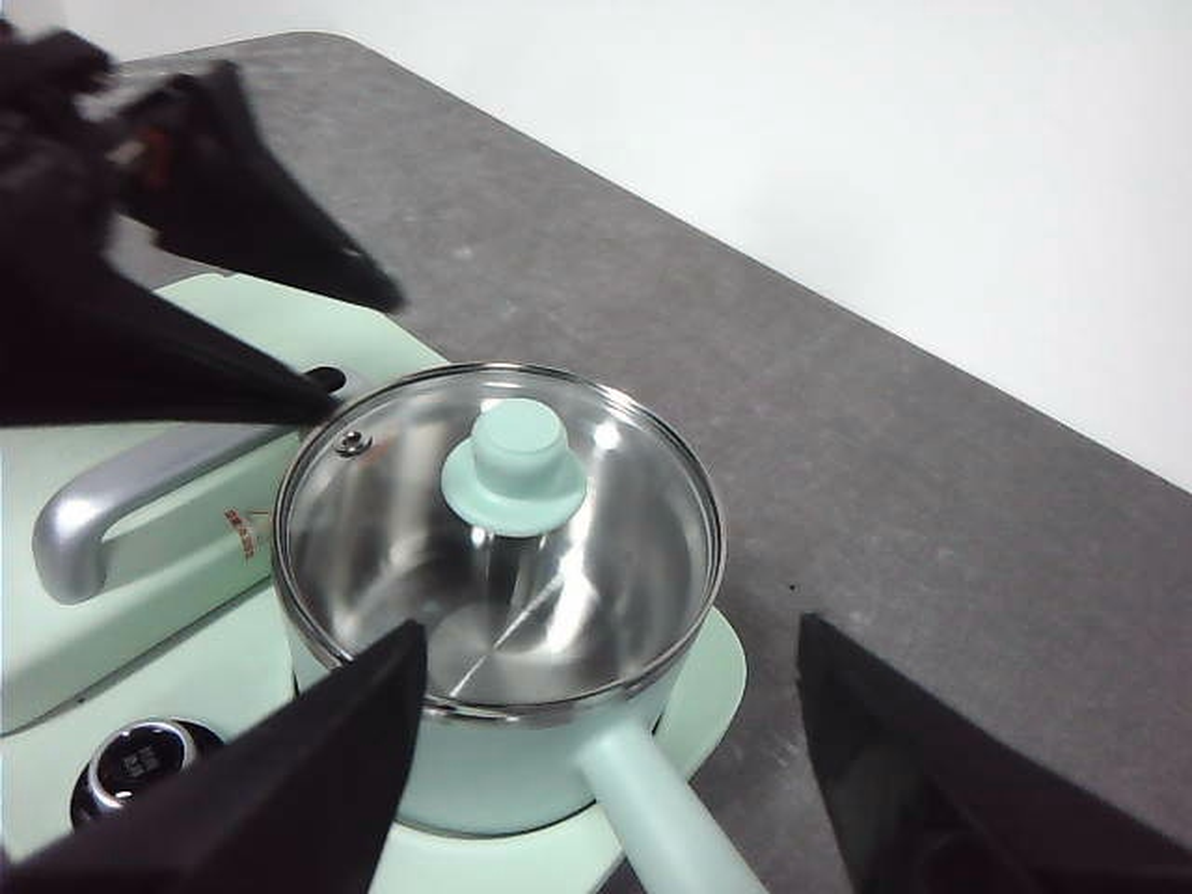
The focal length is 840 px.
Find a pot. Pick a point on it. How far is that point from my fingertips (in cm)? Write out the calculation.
Where the fingertips would meet: pixel (617, 646), depth ≈ 12.3 cm
Pot: pixel (511, 507), depth ≈ 27.7 cm
Ahead = object depth − fingertip depth = 27.7 − 12.3 = 15.4 cm
Right of the fingertips ≈ -3.4 cm
Down from the fingertips ≈ -0.9 cm
Total distance = √(ahead² + right² + down²) = √(15.4² + (-3.4)² + (-0.9)²) = 15.8 cm
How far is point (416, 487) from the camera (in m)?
0.355
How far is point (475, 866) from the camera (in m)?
0.298
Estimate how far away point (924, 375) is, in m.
0.663
